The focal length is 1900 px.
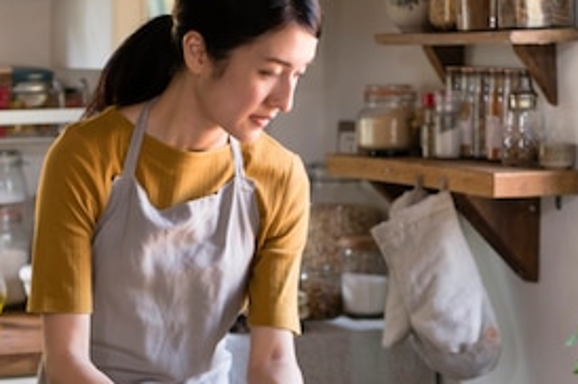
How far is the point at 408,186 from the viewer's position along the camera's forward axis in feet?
14.3

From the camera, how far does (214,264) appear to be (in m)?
3.09

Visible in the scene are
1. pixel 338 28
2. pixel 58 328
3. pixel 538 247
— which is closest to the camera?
pixel 58 328

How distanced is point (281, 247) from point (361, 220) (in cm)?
134

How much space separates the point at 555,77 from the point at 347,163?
589mm

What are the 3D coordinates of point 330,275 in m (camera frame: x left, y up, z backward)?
(-0.10, -0.19, -4.42)

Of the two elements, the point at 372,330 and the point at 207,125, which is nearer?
the point at 207,125

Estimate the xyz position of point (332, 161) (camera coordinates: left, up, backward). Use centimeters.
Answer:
(-10, 7, -434)

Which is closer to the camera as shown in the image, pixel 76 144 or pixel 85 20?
pixel 76 144

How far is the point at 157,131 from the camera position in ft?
9.98

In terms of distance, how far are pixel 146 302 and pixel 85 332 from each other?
16cm

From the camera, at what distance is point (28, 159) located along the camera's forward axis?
4.90 m

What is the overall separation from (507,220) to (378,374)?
20.5 inches

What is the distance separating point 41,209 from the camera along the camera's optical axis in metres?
2.99

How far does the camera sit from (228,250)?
3085mm

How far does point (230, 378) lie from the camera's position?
162 inches

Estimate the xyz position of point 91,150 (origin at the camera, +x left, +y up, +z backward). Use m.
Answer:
(0.31, 0.06, -2.99)

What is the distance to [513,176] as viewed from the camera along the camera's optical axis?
376 cm

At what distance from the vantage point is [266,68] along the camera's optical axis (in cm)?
283

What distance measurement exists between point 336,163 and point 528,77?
0.57m

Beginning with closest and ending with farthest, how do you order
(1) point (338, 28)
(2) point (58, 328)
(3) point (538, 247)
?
(2) point (58, 328), (3) point (538, 247), (1) point (338, 28)

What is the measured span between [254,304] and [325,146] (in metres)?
1.81

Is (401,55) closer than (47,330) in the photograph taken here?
No
